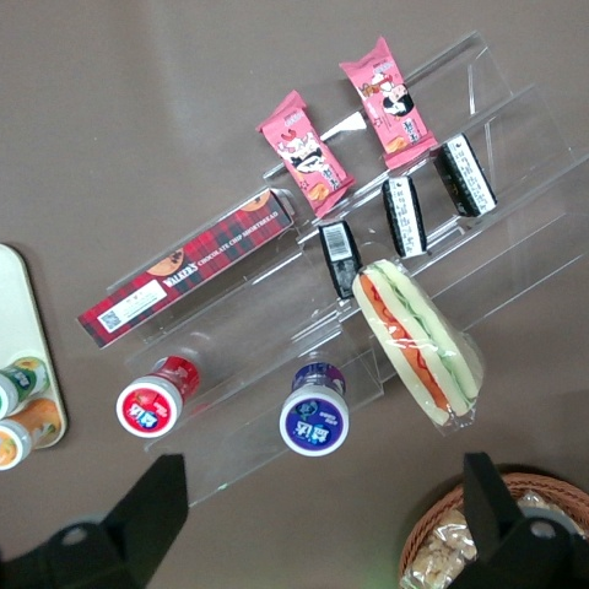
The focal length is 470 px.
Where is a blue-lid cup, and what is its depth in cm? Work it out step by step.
Position in the image: (317, 419)
Edge pixels: (281, 409), (347, 409)
Apparent size = 347 − 281 = 66 px
Real size ≈ 5.1 cm
Depth = focal length × real size ÷ apparent size = 470 × 5.1 ÷ 66 = 36.3 cm
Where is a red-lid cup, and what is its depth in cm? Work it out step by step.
Position in the image: (149, 405)
Edge pixels: (127, 430), (193, 364)
Apparent size = √((193 − 127)² + (430 − 364)²) = 93 px
Real size ≈ 9.2 cm
Depth = focal length × real size ÷ apparent size = 470 × 9.2 ÷ 93 = 46.5 cm
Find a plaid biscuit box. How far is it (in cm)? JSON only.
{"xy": [188, 264], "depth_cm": 46.3}
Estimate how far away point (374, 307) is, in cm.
39.9
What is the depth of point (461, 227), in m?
0.544
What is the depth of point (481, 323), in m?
0.599
